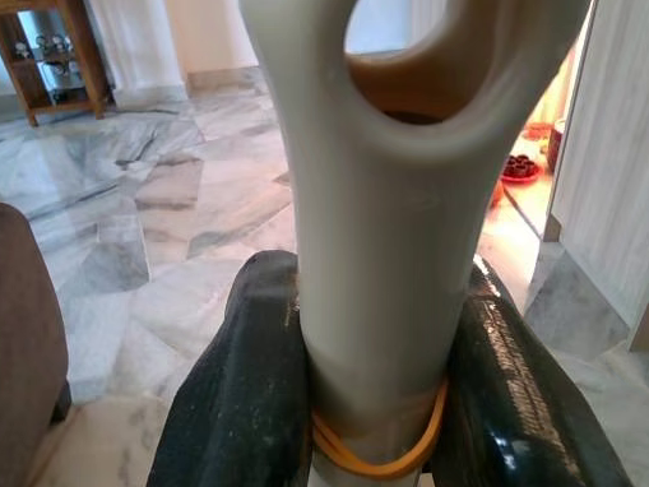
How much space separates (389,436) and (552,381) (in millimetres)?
23

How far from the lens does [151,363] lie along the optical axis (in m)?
1.07

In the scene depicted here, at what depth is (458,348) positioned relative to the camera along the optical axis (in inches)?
2.64

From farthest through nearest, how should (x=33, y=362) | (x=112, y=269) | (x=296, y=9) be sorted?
(x=112, y=269), (x=33, y=362), (x=296, y=9)

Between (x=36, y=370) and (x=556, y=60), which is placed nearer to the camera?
(x=556, y=60)

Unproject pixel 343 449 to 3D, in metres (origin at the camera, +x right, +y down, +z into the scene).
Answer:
(0.003, 0.029, 0.072)

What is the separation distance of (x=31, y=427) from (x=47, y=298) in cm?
20.3

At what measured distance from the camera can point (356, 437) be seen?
71 millimetres

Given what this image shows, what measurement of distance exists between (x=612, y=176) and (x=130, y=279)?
1.11 metres

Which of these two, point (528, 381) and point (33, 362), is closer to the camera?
point (528, 381)

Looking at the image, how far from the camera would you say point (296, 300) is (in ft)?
0.23

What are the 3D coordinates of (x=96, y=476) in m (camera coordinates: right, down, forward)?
(-0.384, 0.392, 0.873)

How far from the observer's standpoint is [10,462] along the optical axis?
74.7 cm

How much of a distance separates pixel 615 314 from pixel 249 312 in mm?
1193

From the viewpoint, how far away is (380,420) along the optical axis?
0.07 meters

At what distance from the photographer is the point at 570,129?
112.7 cm

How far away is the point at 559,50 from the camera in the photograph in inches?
2.52

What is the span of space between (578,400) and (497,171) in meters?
0.03

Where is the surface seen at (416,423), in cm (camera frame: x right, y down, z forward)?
(1.3, 2.5, 7.1)

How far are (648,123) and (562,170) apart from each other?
0.31m

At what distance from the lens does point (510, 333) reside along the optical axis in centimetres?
6.8

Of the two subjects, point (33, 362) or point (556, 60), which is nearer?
point (556, 60)

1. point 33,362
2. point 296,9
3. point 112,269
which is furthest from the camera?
point 112,269
